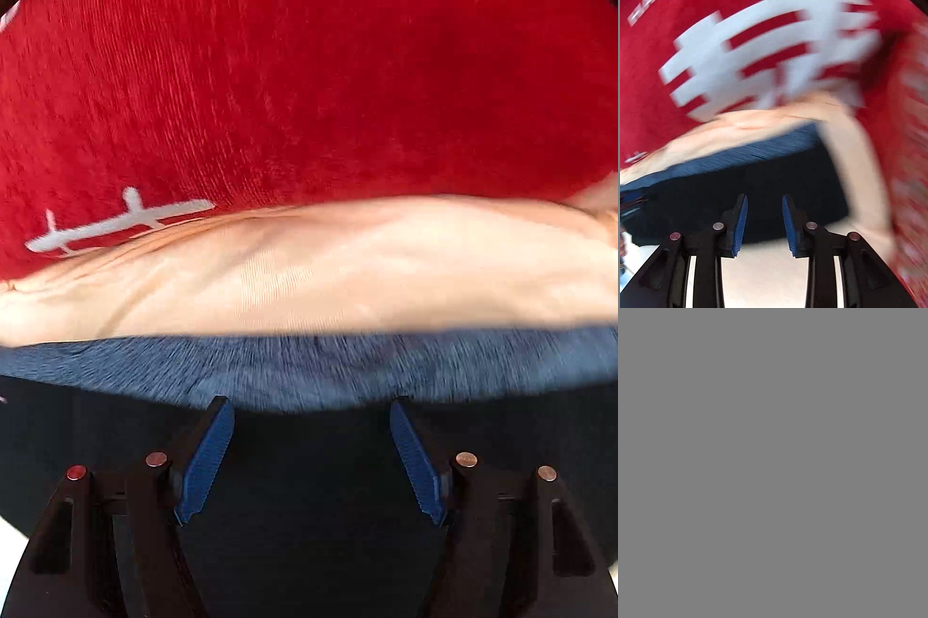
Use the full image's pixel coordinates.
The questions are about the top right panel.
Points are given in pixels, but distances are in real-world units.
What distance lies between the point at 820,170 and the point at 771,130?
10.8 centimetres

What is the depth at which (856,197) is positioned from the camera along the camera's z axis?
6.79 inches

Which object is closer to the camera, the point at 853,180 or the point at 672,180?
the point at 853,180

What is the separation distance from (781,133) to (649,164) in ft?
1.46

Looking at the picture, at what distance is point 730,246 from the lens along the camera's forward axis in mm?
61

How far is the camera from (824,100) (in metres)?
0.24

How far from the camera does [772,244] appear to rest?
0.574 ft

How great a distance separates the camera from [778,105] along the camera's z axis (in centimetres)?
25.5

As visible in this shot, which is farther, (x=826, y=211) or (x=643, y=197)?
(x=643, y=197)

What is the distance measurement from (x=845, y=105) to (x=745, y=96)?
18.2cm

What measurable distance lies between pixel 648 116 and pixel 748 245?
32.6 centimetres

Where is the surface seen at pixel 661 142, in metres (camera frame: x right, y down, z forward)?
(-0.296, -0.036, 0.301)

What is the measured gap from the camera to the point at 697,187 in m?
0.23

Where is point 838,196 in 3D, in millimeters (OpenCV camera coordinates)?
(89, 57, 180)

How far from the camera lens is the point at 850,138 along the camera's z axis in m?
0.21

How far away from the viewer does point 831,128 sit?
223 mm

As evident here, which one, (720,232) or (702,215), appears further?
(702,215)
